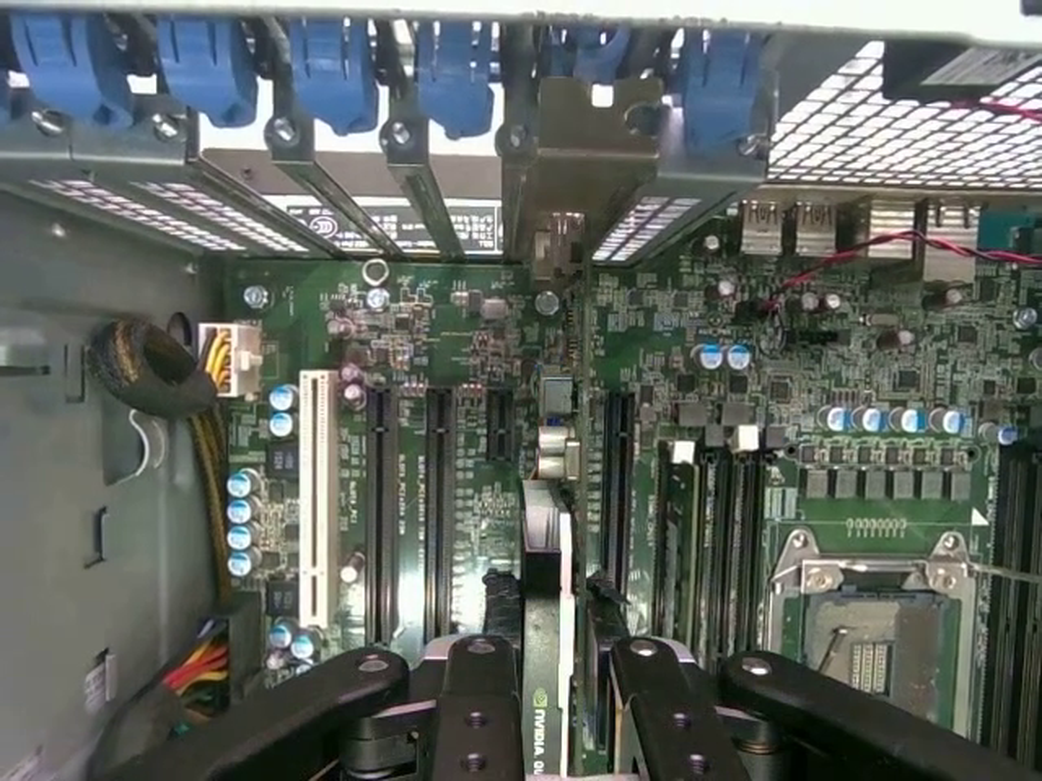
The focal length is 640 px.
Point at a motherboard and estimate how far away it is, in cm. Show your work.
Location: (769, 454)
Edge pixels: (230, 530), (1001, 469)
Size in the image = √((1001 - 230)² + (530 - 469)²) = 773 px
True size ≈ 27.2 cm
Distance = focal length · true size / size in the image = 640 · 27.2 / 773 = 22.5 cm
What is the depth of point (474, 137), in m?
0.112
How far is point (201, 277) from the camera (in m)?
0.214
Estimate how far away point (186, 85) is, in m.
0.100
